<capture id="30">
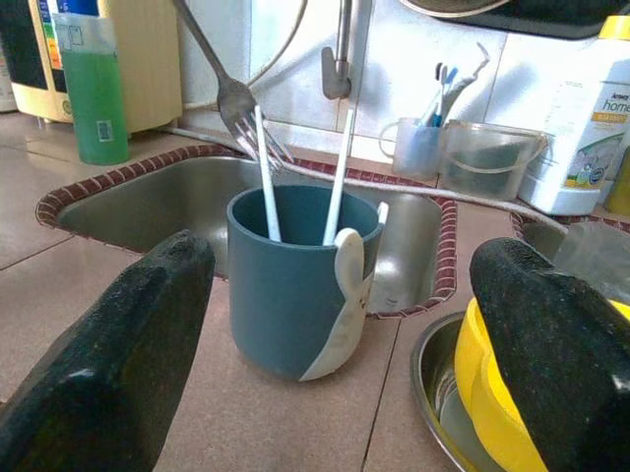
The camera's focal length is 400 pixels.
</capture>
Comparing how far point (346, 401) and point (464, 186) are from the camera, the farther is point (464, 186).
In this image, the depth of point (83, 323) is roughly 6 centimetres.
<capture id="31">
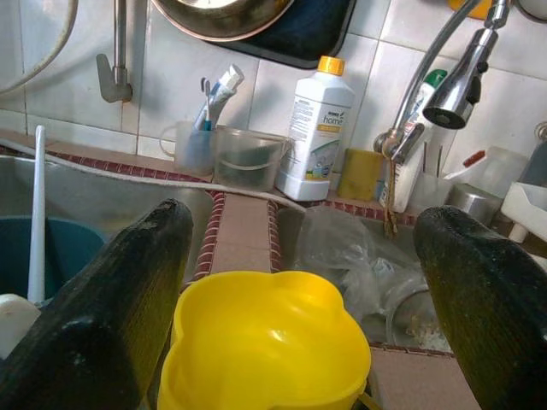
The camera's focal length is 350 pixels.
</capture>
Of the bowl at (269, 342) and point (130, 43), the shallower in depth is the bowl at (269, 342).
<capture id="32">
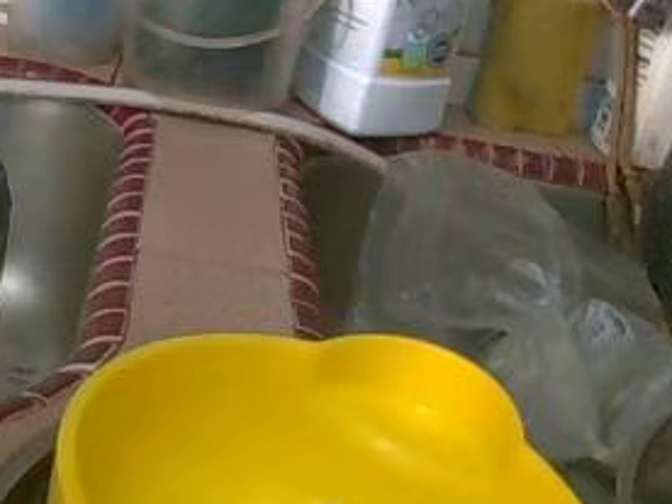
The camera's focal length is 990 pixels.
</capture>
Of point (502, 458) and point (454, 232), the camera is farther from point (454, 232).
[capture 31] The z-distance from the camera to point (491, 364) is 7 centimetres.
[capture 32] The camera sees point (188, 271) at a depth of 40 centimetres.
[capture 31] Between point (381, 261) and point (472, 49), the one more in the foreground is point (472, 49).
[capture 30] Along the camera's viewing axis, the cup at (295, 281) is 19 centimetres out.
